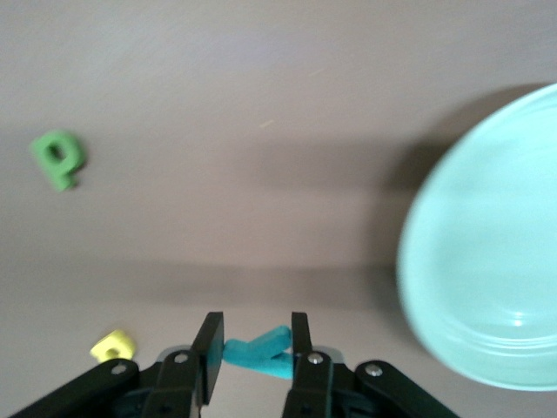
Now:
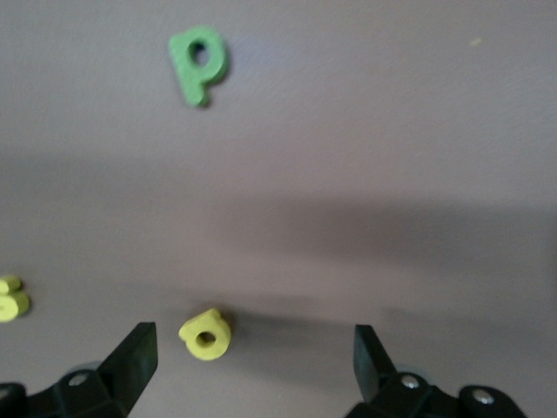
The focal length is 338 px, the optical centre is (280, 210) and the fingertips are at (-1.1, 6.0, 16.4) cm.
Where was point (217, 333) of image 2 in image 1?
[121, 348]
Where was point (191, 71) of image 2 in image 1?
[53, 167]
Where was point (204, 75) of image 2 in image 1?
[64, 168]
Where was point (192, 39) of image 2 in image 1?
[47, 144]
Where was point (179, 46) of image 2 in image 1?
[36, 151]
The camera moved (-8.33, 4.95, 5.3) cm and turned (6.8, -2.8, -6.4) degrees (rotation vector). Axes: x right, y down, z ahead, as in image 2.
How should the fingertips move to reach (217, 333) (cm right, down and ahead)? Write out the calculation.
Match in image 1: (121, 348)
Lens distortion: small
Without the rotation = (121, 348) rotated by (-6.8, 2.8, 6.4) degrees = (116, 375)
Disparity in x = 116 - 217 = -101 px
Pixels from centre = 116 - 280 = -164 px
Depth = (focal length * move right - pixels from centre * move ahead) / disparity = (338 * (-8.33) - (-164) * 5.3) / (-101) = (-2815.54 - (-869.2)) / (-101) = -1946.34 / (-101) = 19.3 cm
Right of the camera = (x - centre x) * depth / focal length = (217 - 280) * 19.3 / 338 = -3.6 cm
Down from the camera = (y - centre y) * depth / focal length = (333 - 210) * 19.3 / 338 = 7.0 cm
Offset = (right, down, depth) - fingertips = (-3.6, 7.0, 19.3) - (-1.1, 6.0, 16.4) = (-2.5, 1.0, 2.9) cm
Between the fingers? no
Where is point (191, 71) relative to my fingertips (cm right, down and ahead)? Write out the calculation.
Match in image 1: (53, 167)
Lens distortion: small
Without the rotation = (53, 167) rotated by (-6.8, 2.8, 6.4) degrees = (82, 185)
Disparity in y = 185 - 71 = 114 px
Pixels from centre = 185 - 210 = -25 px
Depth = (focal length * move down - pixels from centre * move ahead) / disparity = (338 * 4.95 - (-25) * 5.3) / 114 = (1673.1 - (-132.5)) / 114 = 1805.6 / 114 = 15.8 cm
Right of the camera = (x - centre x) * depth / focal length = (191 - 280) * 15.8 / 338 = -4.2 cm
Down from the camera = (y - centre y) * depth / focal length = (71 - 210) * 15.8 / 338 = -6.5 cm
Offset = (right, down, depth) - fingertips = (-4.2, -6.5, 15.8) - (-1.1, 6.0, 16.4) = (-3.1, -12.5, -0.6) cm
Between the fingers? no
